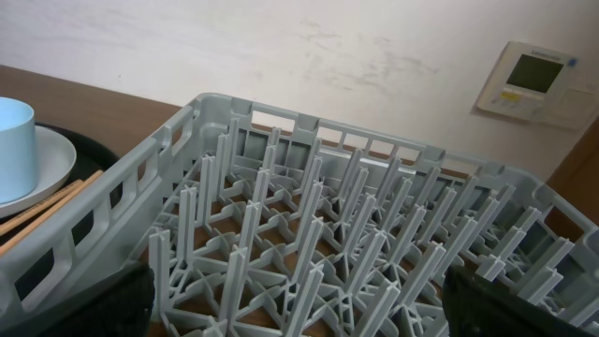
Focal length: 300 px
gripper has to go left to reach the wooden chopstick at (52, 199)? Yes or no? yes
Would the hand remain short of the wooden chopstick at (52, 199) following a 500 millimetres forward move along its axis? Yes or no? no
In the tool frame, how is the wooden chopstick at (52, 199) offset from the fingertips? left by 254 millimetres, then down by 89 millimetres, then forward by 196 millimetres
